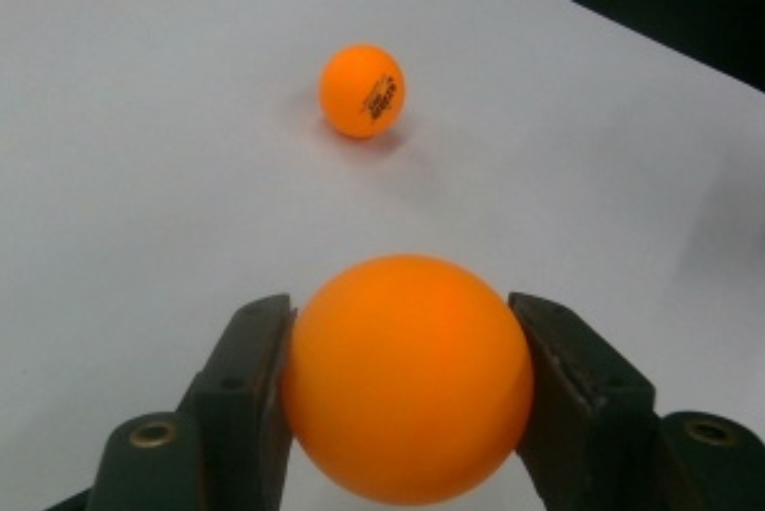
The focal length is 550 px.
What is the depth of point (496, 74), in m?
0.325
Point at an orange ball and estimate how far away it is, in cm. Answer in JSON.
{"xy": [407, 374], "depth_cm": 6.4}
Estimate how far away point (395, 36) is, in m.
0.332
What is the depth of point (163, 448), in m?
0.066
